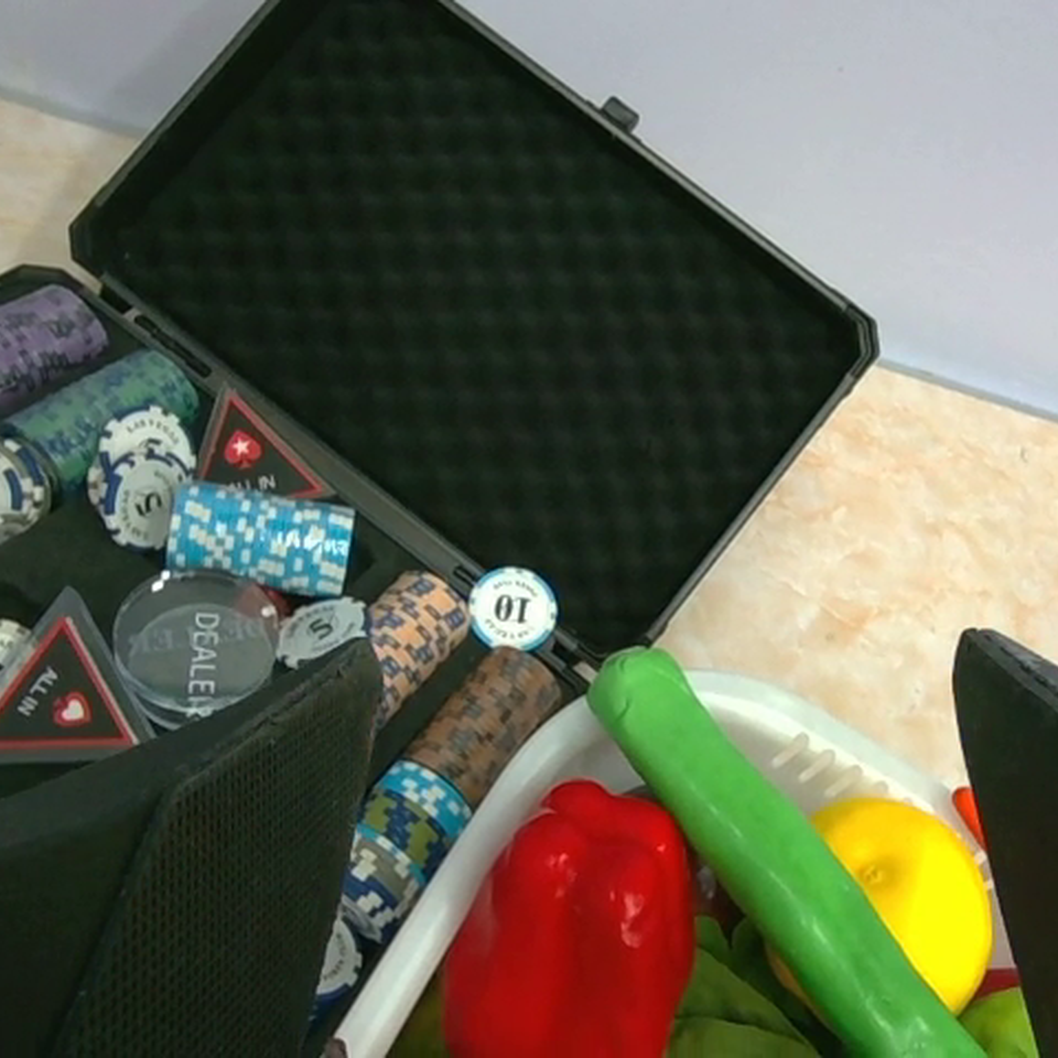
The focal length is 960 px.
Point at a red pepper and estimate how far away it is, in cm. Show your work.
Position in the image: (569, 959)
Endpoints: (468, 919), (691, 919)
Size in the image = 691 − 468 = 223 px
Physical size ≈ 6.4 cm
Distance = focal length × physical size ÷ size in the image = 960 × 6.4 ÷ 223 = 27.6 cm
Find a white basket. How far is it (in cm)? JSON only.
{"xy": [823, 761], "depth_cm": 34.7}
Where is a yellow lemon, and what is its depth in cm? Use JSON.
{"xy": [900, 849], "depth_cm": 30.5}
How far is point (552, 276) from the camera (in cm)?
46.2
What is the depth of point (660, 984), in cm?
26.5
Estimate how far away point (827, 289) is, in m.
0.448
